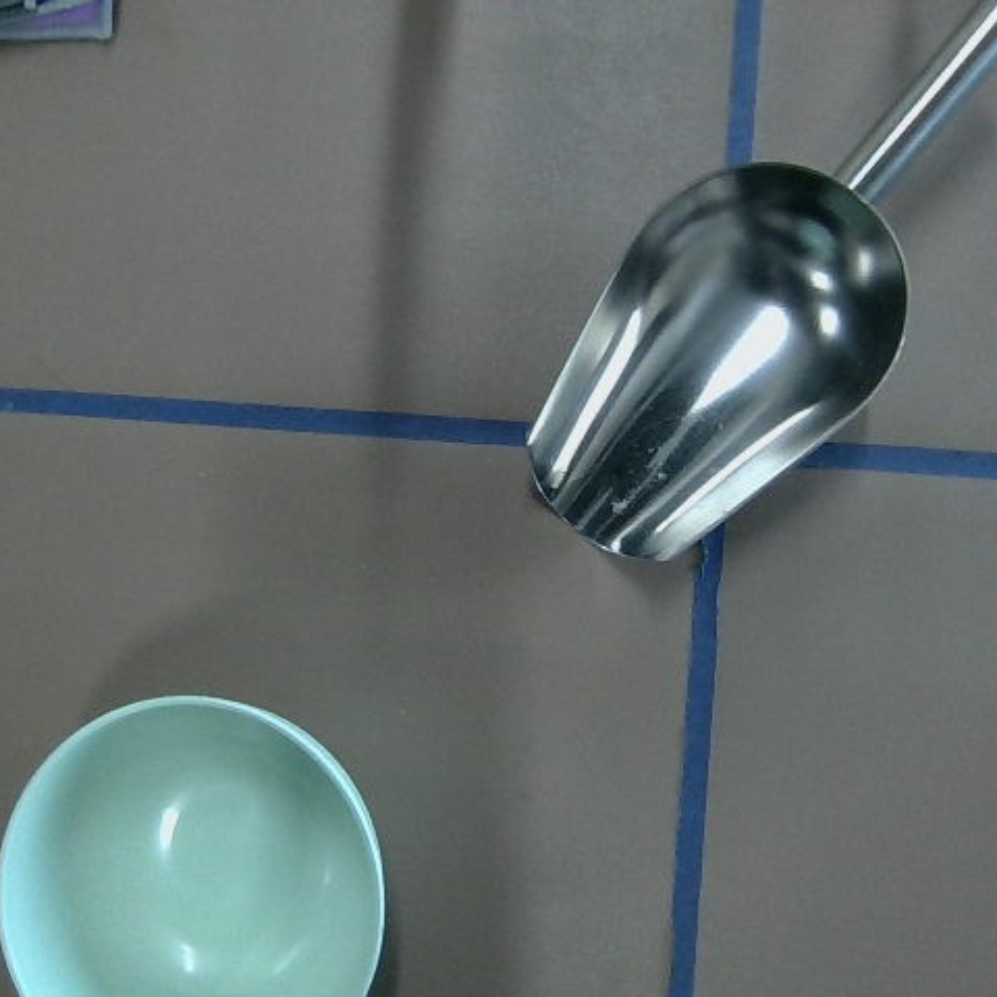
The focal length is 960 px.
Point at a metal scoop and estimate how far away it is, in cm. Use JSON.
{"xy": [742, 331], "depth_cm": 34.4}
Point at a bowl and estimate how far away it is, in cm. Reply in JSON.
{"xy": [194, 852], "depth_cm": 38.1}
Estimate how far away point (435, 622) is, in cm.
37.6
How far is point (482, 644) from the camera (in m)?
0.37
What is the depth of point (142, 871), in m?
0.38
